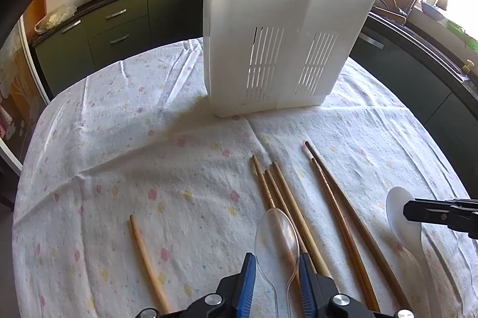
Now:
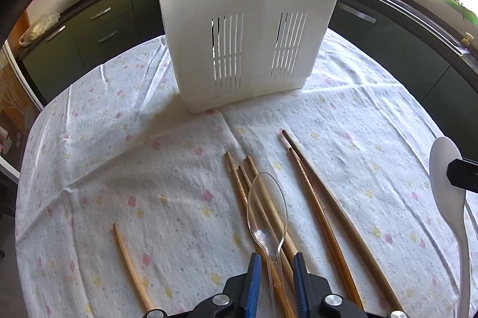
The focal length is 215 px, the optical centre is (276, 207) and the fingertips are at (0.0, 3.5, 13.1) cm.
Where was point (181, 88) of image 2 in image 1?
[212, 91]
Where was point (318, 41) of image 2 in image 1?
[342, 61]
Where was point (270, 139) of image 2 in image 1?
[294, 149]
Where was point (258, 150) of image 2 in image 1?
[283, 157]
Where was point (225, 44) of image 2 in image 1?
[263, 53]
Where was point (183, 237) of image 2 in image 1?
[207, 234]
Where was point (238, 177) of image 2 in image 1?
[265, 180]
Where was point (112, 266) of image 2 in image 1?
[125, 259]
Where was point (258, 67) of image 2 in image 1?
[286, 80]
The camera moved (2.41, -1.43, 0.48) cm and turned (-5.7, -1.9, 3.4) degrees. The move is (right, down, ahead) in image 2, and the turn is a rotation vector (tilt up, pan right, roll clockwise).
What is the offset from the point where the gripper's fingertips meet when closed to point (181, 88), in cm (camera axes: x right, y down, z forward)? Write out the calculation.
Same point in image 1: (212, 91)
Lens distortion: too large to triangulate
Depth ≈ 14.7 cm
Right of the camera ≈ -7.9 cm
Down from the camera ≈ -10.1 cm
Offset = (right, down, depth) - fingertips = (-7.9, -10.1, 14.7) - (0.0, 3.5, 13.1) = (-7.9, -13.6, 1.6) cm
If I closed now, would that point be between the fingertips? no
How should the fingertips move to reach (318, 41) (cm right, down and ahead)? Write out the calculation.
Same point in image 1: (342, 61)
Lens distortion: too large to triangulate
Depth ≈ 15.1 cm
Right of the camera ≈ 3.9 cm
Down from the camera ≈ -15.5 cm
Offset = (right, down, depth) - fingertips = (3.9, -15.5, 15.1) - (0.0, 3.5, 13.1) = (3.9, -19.0, 2.0) cm
If I closed now, would that point be between the fingertips? no
